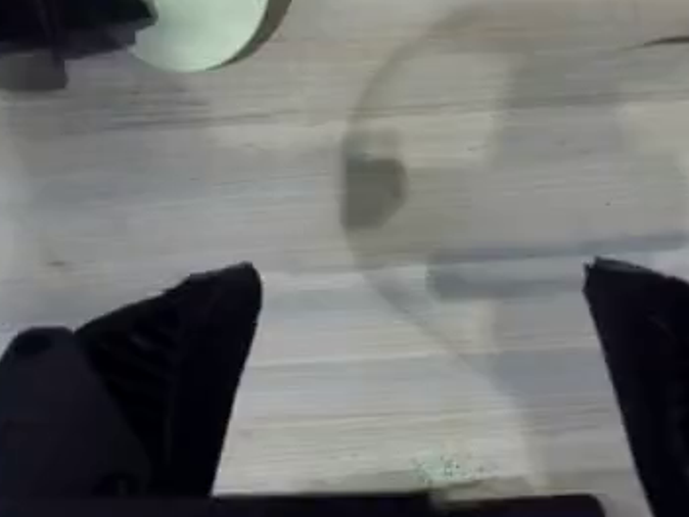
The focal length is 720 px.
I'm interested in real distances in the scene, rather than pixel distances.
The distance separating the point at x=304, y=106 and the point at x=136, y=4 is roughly 3.9 inches.
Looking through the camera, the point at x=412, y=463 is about 17.7 inches away.
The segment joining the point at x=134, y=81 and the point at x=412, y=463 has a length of 11.0 inches.
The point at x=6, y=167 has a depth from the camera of 17.0 inches.
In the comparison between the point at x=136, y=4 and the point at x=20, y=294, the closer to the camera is the point at x=136, y=4.
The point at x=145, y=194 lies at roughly 16.8 inches from the camera.
